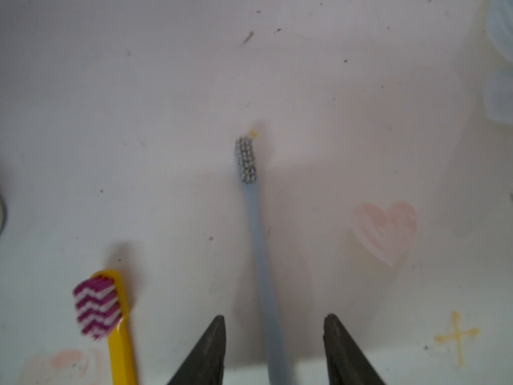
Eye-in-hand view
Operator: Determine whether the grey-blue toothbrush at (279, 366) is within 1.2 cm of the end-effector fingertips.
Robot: No.
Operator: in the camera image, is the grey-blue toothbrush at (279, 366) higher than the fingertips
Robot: No.
